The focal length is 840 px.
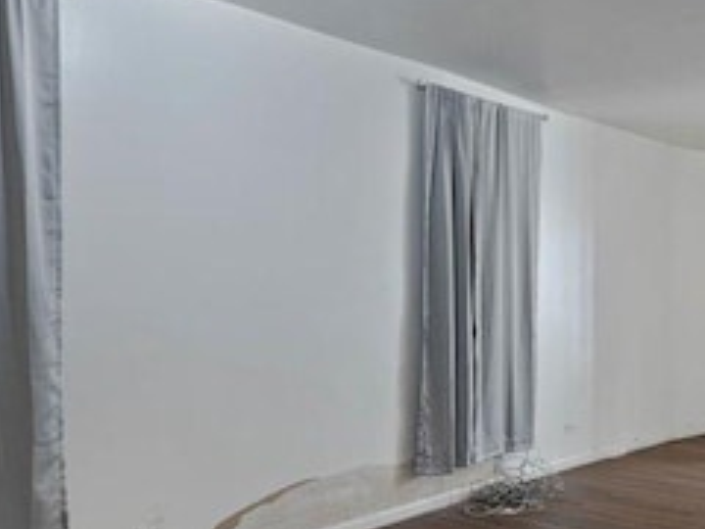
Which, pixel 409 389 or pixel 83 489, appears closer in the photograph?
pixel 83 489

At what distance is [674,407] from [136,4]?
5.28 metres

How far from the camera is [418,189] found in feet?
15.5

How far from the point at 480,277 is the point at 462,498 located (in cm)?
133

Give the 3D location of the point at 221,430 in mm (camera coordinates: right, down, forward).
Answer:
(-547, 743, 3890)

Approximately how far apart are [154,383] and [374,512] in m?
1.52

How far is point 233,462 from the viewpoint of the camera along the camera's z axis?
3940 millimetres

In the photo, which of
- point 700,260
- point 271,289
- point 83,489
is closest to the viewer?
point 83,489

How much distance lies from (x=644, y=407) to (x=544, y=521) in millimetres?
2364

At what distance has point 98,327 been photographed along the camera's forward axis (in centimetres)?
353

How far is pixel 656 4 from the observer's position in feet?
11.1

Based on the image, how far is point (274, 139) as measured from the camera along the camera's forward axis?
4115mm

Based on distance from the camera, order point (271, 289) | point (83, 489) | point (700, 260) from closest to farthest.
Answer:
point (83, 489) < point (271, 289) < point (700, 260)

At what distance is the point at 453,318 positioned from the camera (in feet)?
15.5

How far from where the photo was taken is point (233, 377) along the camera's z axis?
3935 millimetres

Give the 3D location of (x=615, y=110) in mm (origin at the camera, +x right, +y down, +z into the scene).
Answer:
(1833, -1064, 5619)

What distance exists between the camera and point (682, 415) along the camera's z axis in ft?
22.6

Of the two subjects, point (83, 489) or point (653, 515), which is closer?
point (83, 489)

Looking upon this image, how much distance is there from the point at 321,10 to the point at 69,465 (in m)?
2.18

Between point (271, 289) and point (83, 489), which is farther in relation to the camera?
point (271, 289)

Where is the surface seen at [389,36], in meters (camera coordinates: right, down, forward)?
(0.21, -1.12, 4.22)

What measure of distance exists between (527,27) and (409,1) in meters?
0.61

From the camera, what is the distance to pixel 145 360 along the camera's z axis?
3.66 metres
